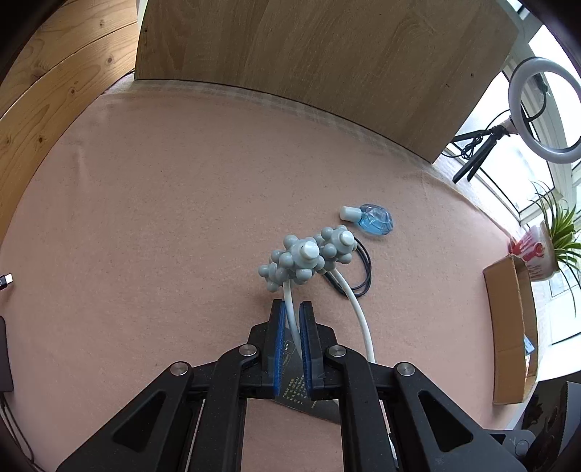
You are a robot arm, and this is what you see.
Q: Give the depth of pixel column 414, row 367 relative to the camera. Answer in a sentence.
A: Pixel column 414, row 367 appears at a camera distance of 63 millimeters.
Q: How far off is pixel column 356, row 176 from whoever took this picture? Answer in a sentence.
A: Measured from the camera, pixel column 356, row 176 is 230 millimeters away.
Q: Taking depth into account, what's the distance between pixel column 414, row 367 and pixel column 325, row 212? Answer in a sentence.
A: The segment joining pixel column 414, row 367 and pixel column 325, row 212 has a length of 149 millimeters.
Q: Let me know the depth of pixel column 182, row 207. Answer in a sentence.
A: Seen from the camera, pixel column 182, row 207 lies at a depth of 149 millimeters.
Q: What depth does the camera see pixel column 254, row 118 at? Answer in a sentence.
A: Looking through the camera, pixel column 254, row 118 is about 218 millimeters away.
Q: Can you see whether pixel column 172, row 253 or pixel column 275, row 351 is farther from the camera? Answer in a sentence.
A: Of the two, pixel column 172, row 253 and pixel column 275, row 351, the farther is pixel column 172, row 253.
